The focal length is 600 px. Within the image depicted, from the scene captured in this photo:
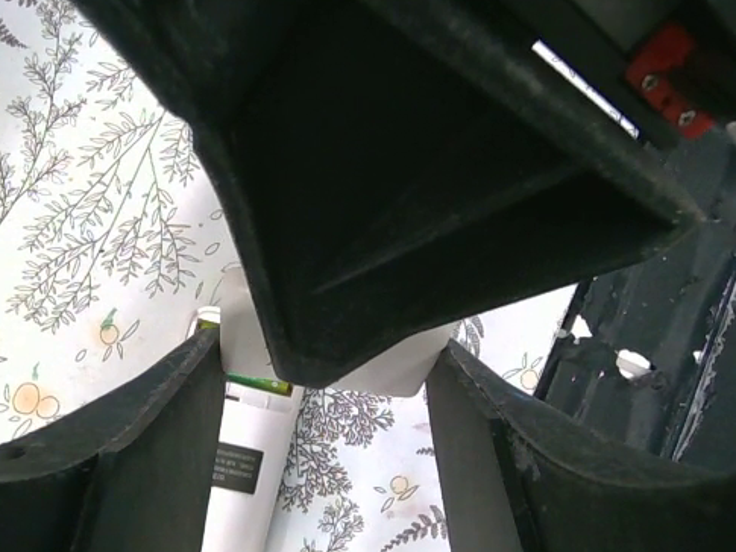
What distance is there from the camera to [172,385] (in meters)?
0.102

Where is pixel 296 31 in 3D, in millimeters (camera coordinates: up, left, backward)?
(26, 8, -62)

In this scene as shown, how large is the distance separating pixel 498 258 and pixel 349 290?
0.025 metres

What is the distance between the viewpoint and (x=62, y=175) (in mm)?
256

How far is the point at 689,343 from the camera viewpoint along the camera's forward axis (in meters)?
0.279

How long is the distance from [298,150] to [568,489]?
5.0 cm

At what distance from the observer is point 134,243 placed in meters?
0.255

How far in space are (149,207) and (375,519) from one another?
166 millimetres

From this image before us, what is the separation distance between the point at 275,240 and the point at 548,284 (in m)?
0.041

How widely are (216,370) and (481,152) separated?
83 millimetres

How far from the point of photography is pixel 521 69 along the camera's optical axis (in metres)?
0.055

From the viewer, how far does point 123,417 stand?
0.087 metres

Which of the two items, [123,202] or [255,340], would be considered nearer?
[255,340]

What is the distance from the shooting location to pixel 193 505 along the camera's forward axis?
11.3 cm

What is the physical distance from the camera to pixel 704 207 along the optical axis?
11.38 inches

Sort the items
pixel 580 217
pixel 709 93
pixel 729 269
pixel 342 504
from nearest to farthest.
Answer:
pixel 709 93
pixel 580 217
pixel 342 504
pixel 729 269

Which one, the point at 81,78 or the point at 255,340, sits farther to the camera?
the point at 81,78

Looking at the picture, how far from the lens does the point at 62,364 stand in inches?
9.63

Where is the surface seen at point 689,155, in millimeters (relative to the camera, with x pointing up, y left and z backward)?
(58, -154, -293)

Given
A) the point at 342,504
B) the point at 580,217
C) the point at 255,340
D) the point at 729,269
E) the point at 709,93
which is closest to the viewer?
the point at 709,93

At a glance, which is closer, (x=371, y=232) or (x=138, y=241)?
(x=371, y=232)

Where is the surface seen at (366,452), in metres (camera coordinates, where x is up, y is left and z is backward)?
(-0.075, 0.001, -0.254)

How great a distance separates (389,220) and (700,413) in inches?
9.66
